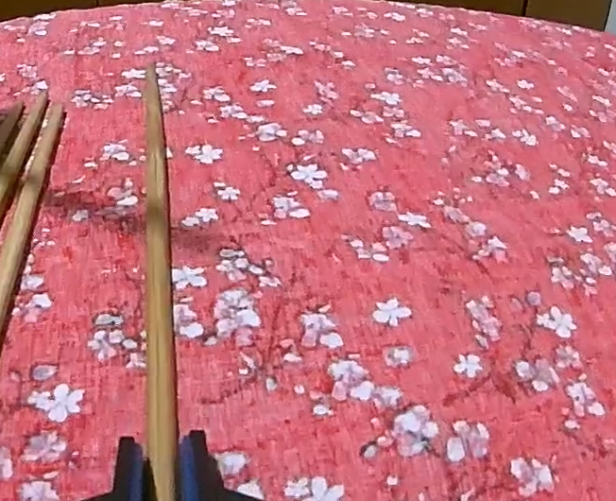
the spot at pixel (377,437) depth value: 13 centimetres
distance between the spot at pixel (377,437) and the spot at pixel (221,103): 16 centimetres
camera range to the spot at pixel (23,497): 11 centimetres
